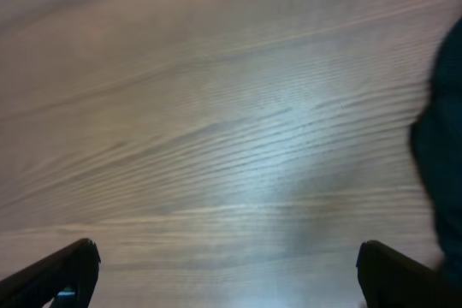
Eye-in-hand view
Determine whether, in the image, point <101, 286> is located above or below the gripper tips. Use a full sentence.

In the image, point <101, 286> is below the gripper tips.

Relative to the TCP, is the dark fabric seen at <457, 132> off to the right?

Yes.

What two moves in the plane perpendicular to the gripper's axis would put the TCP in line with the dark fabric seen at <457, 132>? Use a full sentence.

Aligning the claw with the dark fabric seen at <457, 132> in the gripper's frame takes 9.9 inches to the right and 1.3 inches down.

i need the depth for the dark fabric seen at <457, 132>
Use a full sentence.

The camera is separated from the dark fabric seen at <457, 132> by 11.9 inches.

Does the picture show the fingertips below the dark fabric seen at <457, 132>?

Yes.

